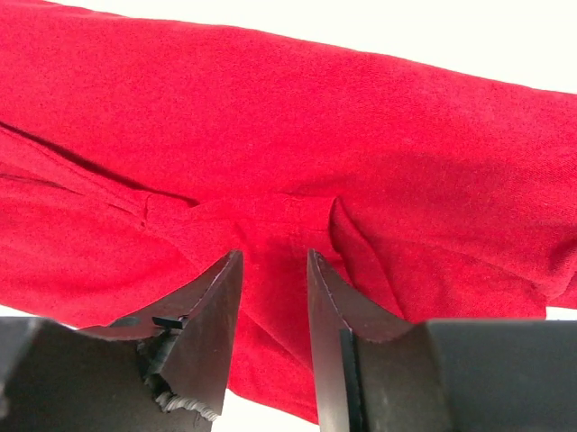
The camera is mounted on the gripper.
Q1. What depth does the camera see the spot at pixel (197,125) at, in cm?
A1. Looks like 18.7cm.

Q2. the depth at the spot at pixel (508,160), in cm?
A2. Its depth is about 14.2cm.

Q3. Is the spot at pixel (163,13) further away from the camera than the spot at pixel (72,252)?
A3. Nope.

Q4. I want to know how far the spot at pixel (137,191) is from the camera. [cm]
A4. Close to 19.5cm.

